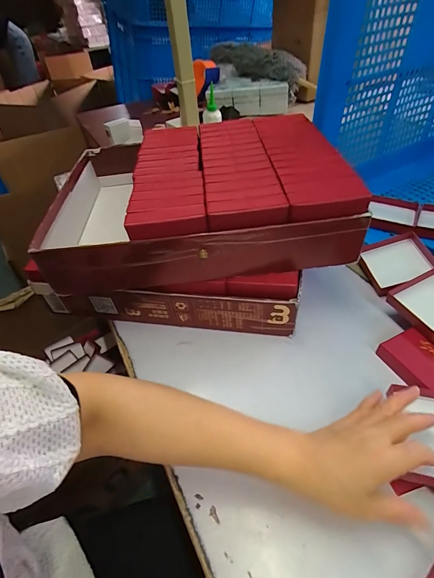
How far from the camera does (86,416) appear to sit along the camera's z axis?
255 mm

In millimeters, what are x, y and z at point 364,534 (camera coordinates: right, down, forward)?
(135, 225, 284)

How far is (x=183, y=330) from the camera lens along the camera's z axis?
0.481 meters

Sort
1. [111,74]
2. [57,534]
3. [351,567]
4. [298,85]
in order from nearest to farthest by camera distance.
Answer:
[351,567] < [57,534] < [298,85] < [111,74]

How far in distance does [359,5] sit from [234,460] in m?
0.590

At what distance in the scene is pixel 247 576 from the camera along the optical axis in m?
0.272

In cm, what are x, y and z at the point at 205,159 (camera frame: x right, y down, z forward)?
(-1.7, -18.2, 44.6)

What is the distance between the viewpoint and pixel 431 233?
0.537 meters

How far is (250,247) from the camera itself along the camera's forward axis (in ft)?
1.217

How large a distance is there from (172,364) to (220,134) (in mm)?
360

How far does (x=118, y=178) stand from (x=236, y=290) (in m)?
0.362

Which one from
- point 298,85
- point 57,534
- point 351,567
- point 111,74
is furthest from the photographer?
point 111,74

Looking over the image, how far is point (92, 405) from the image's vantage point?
0.832 feet

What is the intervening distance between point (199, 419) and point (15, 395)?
0.141 m

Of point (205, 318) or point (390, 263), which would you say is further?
point (390, 263)

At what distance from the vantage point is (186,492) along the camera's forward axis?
0.322 m

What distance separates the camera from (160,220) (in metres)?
0.349

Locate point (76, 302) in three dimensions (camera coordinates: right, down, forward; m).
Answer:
(-0.223, 0.021, 0.500)

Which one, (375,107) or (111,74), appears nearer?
(375,107)

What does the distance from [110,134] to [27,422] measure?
3.534 feet

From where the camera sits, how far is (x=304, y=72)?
3.372 ft

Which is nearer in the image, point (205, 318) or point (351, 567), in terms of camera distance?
point (351, 567)

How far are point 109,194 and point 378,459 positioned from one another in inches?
24.04
